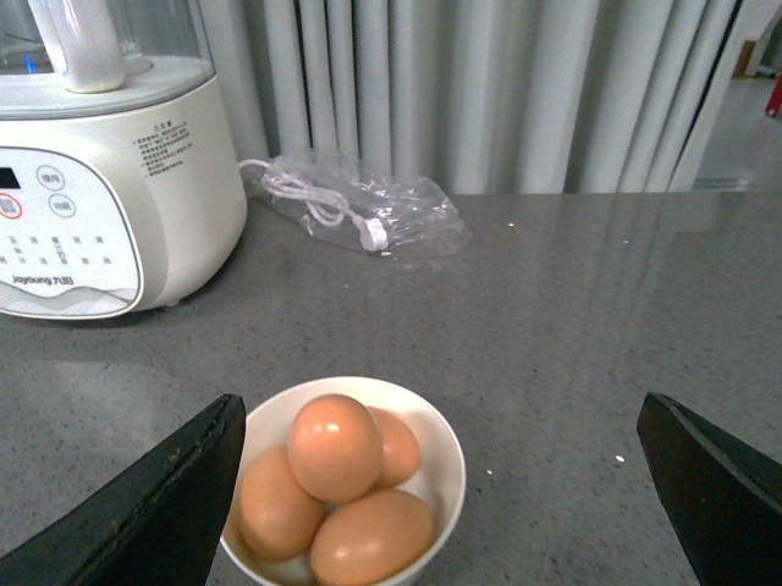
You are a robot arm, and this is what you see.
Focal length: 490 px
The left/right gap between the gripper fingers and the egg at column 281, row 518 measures 0.06 metres to the left.
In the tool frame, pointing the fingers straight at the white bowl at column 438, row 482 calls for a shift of 0.01 metres to the right and 0.13 metres down.
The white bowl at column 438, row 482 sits 0.16 metres from the gripper's fingertips.
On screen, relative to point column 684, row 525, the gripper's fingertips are higher.
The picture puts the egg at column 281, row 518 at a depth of 0.21 metres.
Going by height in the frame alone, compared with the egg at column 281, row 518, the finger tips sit higher.
